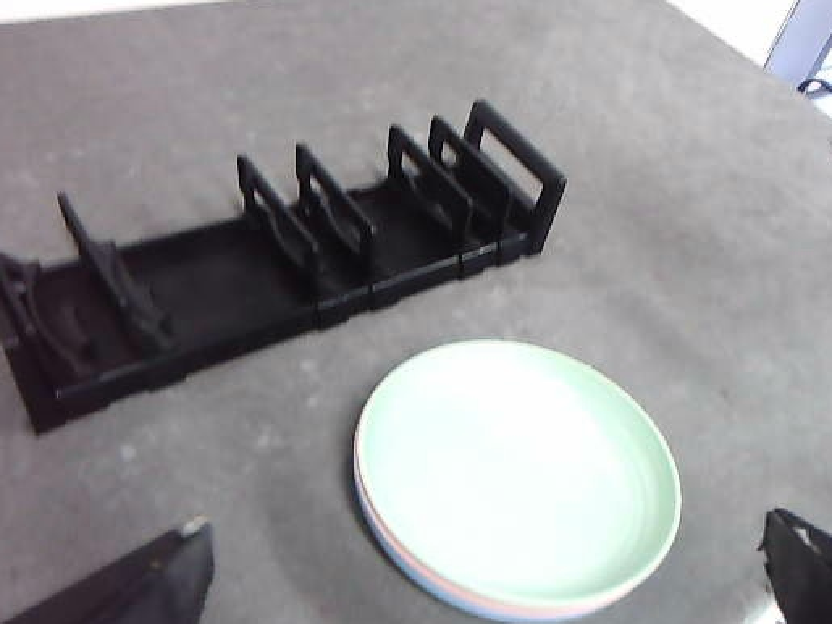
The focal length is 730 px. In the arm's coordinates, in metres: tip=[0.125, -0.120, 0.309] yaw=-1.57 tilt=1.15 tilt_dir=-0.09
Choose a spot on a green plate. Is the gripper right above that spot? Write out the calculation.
Green plate: at (517, 472)
Where the gripper would land: below the picture
Offset right in the picture: about 0.073 m
Offset up in the picture: about 0.222 m
Picture right, in the arm's axes = (cos(yaw), sin(yaw)) = (cos(-1.57), sin(-1.57)) = (0.001, -1.000)
Picture up, in the arm's axes = (-sin(yaw), cos(yaw)) = (1.000, 0.001)
Move = offset right * picture right + offset up * picture up = 0.073 * (0.001, -1.000) + 0.222 * (1.000, 0.001) = (0.222, -0.073) m
Goal = tip + move = (0.125, -0.120) + (0.222, -0.073) = (0.347, -0.193) m
Distance to move = sqrt(0.222^2 + (-0.073)^2) = 0.234 m
Lined up (within 0.02 m)? 0.234 >= 0.02, so no
